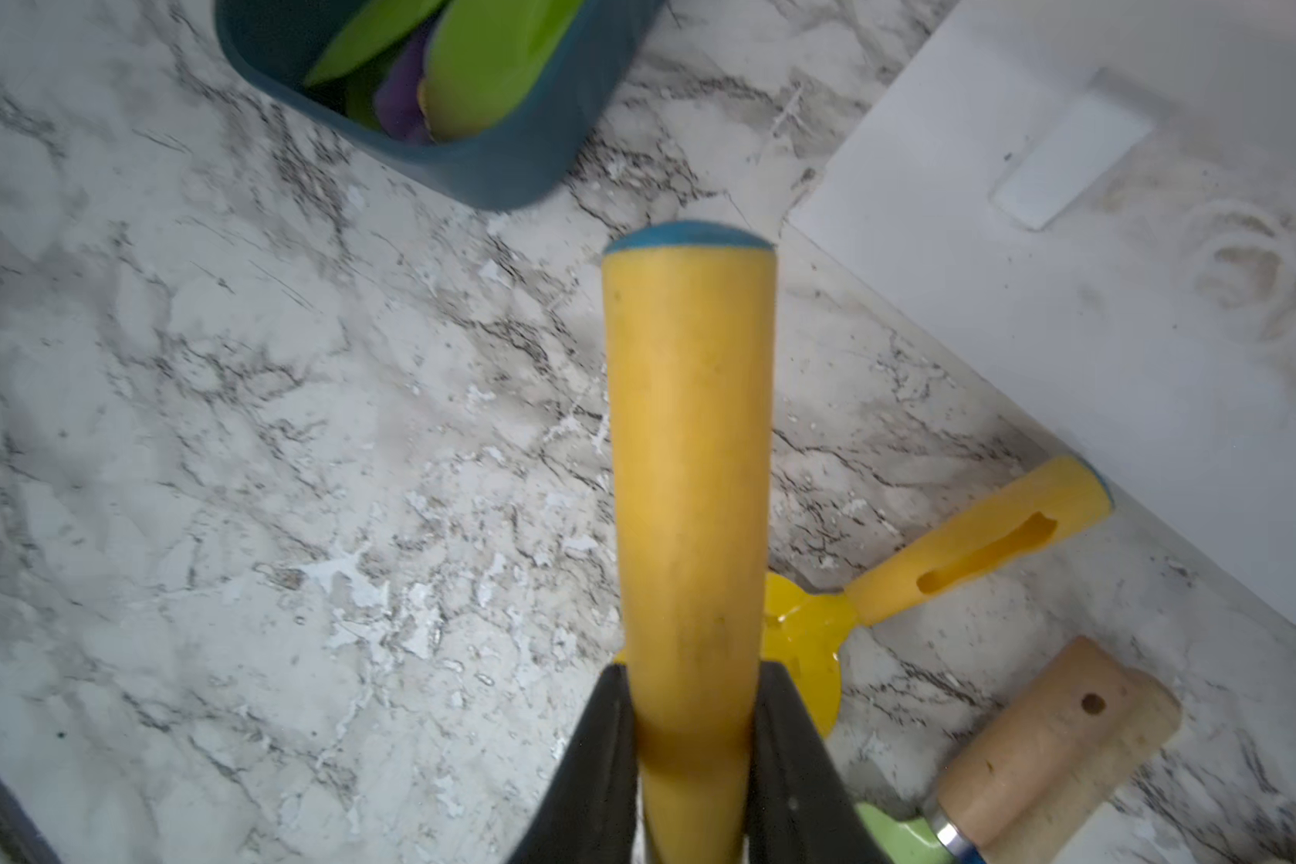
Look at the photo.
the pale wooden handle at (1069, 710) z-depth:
17.8 centimeters
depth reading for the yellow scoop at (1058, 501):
18.9 centimeters
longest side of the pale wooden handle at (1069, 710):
7.8 centimeters
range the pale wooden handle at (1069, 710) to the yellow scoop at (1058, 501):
6.6 centimeters
